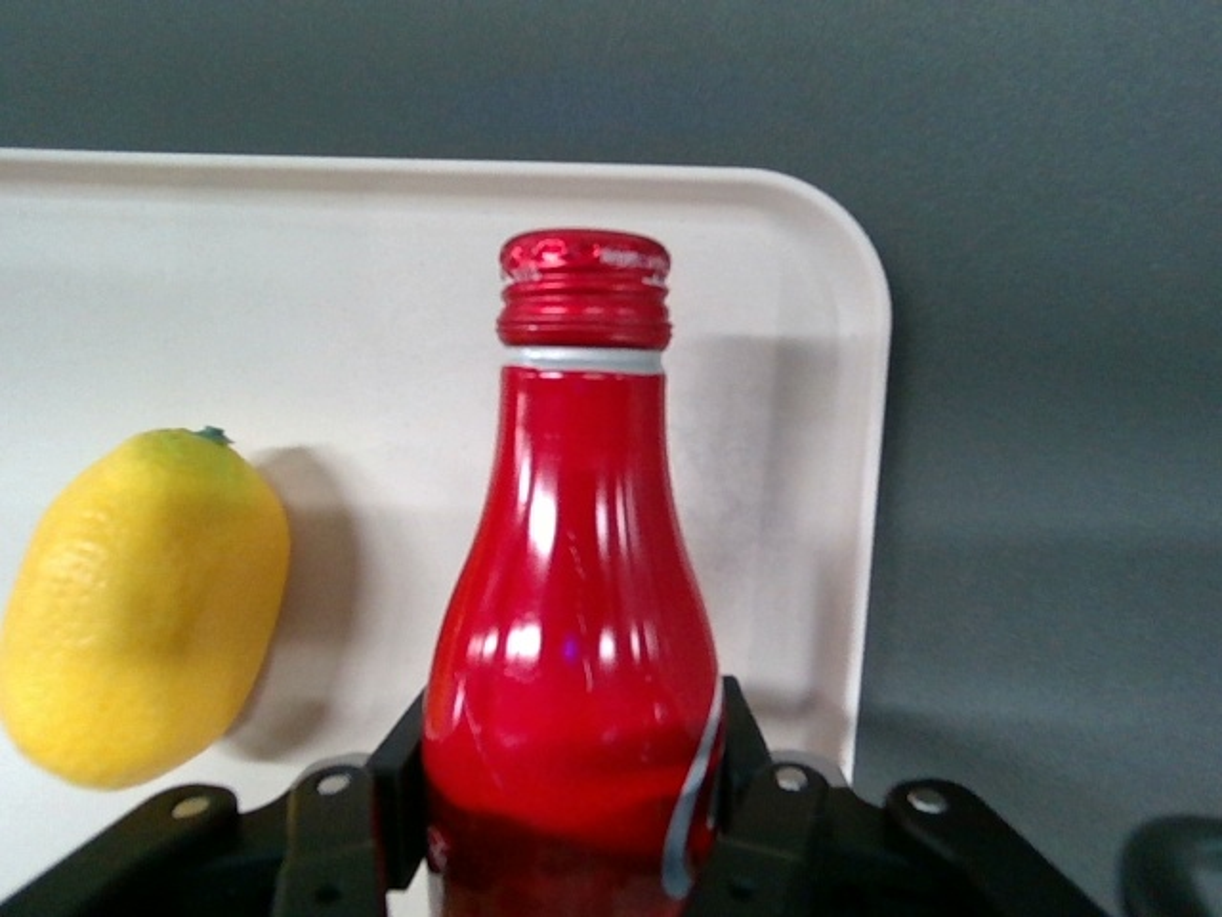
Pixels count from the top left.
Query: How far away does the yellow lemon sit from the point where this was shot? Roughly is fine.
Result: Depth: 15 cm.
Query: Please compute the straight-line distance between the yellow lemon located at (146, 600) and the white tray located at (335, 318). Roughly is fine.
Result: That's roughly 8 cm.
